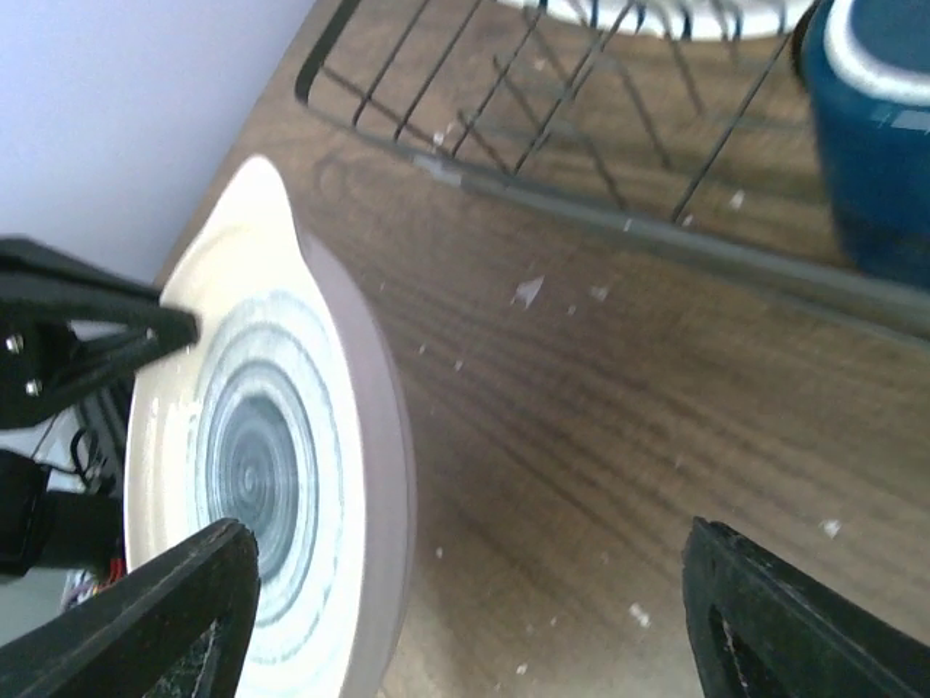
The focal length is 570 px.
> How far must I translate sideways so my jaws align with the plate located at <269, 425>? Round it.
Left 7 cm.
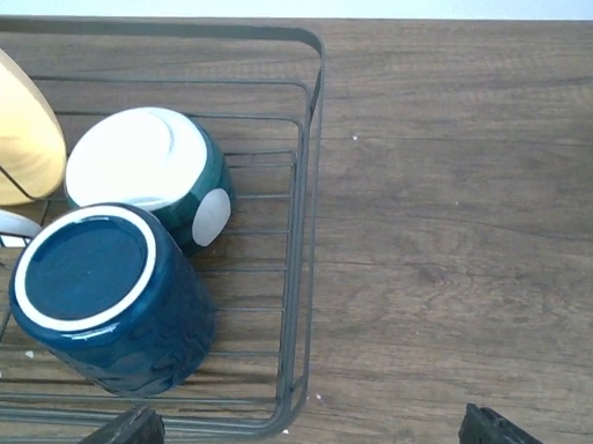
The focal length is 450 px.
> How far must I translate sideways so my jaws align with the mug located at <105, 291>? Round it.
Left 10 cm.
